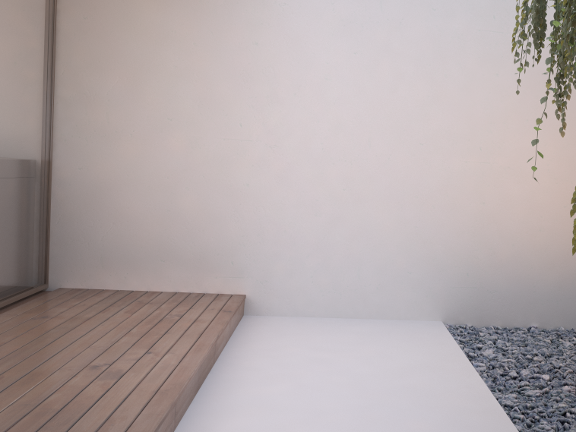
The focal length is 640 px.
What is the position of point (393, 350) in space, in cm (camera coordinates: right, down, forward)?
(59, 76, 361)

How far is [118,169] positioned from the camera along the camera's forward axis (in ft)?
14.4

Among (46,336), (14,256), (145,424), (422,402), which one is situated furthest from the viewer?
(14,256)

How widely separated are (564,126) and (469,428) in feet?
4.21

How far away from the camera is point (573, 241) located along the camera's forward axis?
4.96 ft

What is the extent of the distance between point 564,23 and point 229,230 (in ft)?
9.01

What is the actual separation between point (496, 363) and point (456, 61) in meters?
2.02

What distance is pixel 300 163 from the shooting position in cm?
432

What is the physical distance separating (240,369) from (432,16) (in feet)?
8.25

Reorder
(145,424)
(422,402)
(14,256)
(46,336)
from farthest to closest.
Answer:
(14,256) → (46,336) → (422,402) → (145,424)

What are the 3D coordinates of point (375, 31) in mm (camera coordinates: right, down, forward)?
(530, -1194, 4229)

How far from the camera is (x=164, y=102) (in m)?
4.35

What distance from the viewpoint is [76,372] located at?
281 centimetres

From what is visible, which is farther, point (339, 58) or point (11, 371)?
point (339, 58)

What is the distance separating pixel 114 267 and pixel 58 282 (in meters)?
0.32

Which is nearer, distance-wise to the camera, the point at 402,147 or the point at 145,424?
the point at 145,424

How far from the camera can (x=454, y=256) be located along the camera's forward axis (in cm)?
430

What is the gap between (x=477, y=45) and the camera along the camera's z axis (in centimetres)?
419

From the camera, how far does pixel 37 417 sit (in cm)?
234

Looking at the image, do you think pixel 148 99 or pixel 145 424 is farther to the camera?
pixel 148 99

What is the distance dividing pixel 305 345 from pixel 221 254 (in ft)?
3.24

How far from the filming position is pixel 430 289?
14.2 ft

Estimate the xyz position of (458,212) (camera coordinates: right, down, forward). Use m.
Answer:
(1.13, -0.03, 4.28)
